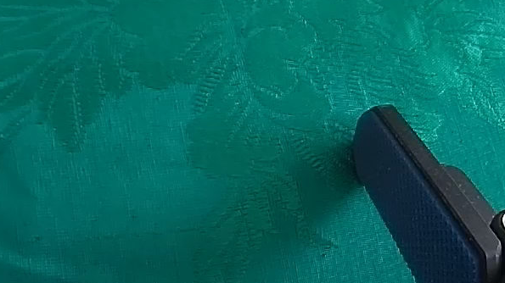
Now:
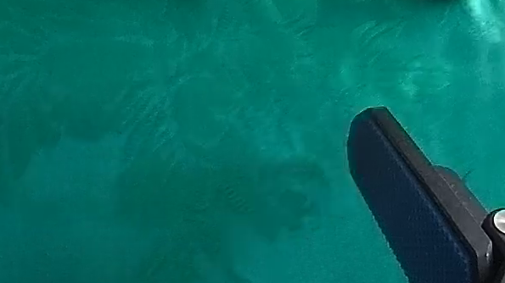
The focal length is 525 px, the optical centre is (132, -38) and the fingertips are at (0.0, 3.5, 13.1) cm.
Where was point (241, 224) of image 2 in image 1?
[311, 176]
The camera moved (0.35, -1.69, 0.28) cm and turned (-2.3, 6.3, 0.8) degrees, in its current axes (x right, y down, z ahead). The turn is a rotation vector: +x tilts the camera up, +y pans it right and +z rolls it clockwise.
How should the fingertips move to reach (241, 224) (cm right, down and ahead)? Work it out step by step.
Match in image 1: (311, 176)
Lens distortion: too large to triangulate
Estimated depth ≈ 10.7 cm
Right of the camera ≈ 2.5 cm
Down from the camera ≈ 6.0 cm
Offset = (right, down, depth) - fingertips = (2.5, 6.0, 10.7) - (0.0, 3.5, 13.1) = (2.5, 2.5, -2.4) cm
Would closing now pinch that exact spot? maybe
